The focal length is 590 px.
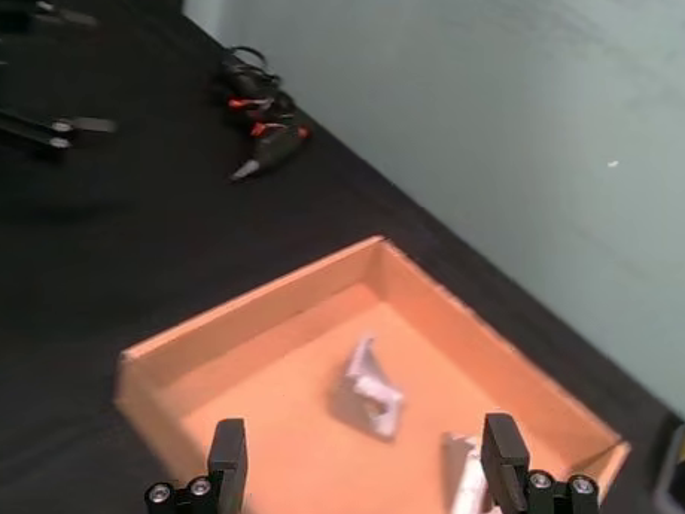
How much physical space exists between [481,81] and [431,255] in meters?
0.372

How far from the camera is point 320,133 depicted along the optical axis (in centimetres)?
58.1

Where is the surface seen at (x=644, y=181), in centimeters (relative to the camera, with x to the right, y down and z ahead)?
(34.2, -8.7, 67.2)

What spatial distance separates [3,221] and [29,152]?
0.302 ft

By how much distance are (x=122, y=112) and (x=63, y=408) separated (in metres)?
0.288

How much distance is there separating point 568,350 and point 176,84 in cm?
42.1

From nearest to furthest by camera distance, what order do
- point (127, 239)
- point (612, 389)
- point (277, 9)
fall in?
point (127, 239) → point (612, 389) → point (277, 9)

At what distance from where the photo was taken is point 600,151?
0.692m

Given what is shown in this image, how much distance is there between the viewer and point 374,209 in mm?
515

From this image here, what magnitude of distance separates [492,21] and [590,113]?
170 millimetres

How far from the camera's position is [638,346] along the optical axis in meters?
0.735

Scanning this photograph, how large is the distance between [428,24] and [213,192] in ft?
1.586

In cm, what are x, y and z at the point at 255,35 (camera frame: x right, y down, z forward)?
(-15.5, -39.4, 101.7)

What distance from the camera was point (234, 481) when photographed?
142 mm

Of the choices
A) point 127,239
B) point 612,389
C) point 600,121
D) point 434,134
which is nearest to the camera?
point 127,239

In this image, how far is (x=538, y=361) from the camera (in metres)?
0.441

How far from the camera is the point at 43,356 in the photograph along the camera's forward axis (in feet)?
0.985

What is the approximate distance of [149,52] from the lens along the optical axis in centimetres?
58.3

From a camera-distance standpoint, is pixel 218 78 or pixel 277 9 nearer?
pixel 218 78

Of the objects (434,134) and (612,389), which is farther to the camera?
(434,134)

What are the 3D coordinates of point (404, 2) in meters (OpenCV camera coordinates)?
(0.086, -0.356, 0.805)

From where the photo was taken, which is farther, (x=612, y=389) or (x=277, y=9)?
(x=277, y=9)

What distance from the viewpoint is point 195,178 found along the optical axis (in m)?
0.458
